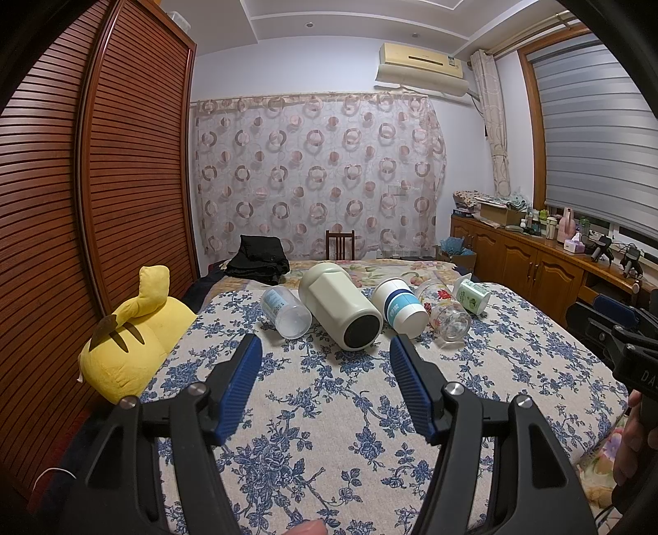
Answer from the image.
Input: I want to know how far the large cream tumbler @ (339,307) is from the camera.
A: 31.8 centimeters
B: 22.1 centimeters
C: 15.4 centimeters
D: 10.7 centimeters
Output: A
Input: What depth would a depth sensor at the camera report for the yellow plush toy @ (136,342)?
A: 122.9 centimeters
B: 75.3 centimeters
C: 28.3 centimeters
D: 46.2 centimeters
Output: D
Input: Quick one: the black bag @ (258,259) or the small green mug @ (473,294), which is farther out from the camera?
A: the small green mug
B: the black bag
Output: B
